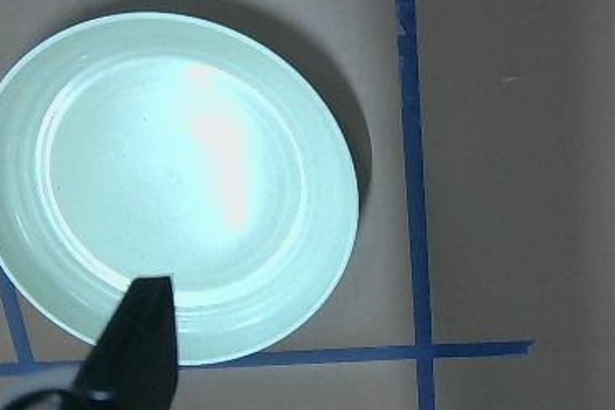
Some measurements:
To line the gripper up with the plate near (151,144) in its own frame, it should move 12.0 cm left and 3.2 cm down.
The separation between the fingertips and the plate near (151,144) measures 26.9 cm.
